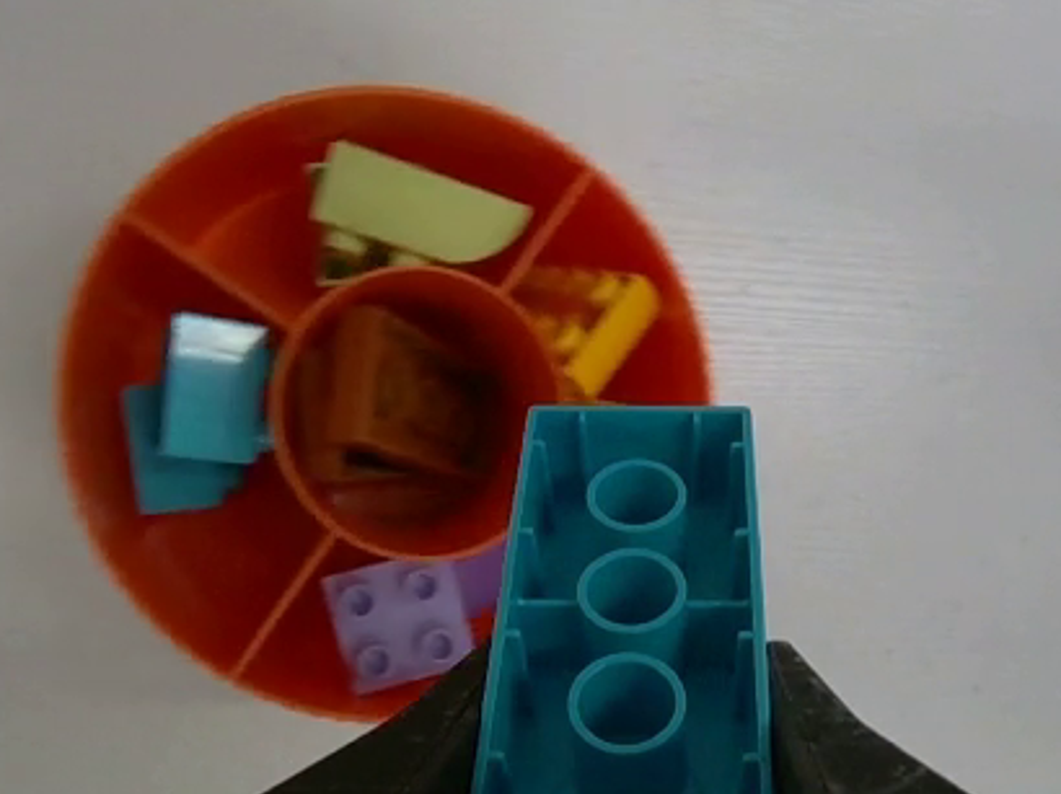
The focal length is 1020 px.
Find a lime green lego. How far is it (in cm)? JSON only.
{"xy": [399, 205], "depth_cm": 23.9}
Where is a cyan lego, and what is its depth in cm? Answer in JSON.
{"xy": [612, 606], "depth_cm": 12.9}
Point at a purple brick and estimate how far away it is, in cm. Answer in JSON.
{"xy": [399, 614], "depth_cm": 25.7}
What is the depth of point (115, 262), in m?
0.215
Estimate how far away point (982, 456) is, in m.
0.402
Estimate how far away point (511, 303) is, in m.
0.217
